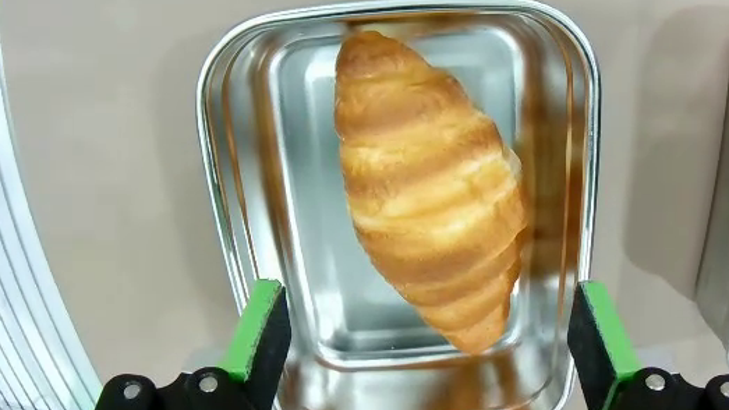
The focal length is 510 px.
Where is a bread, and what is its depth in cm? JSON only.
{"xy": [430, 187], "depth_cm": 16.7}
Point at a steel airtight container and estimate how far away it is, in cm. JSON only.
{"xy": [213, 102], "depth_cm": 15.1}
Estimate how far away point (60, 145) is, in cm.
20.1
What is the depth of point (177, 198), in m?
0.21
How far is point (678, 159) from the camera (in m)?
0.23
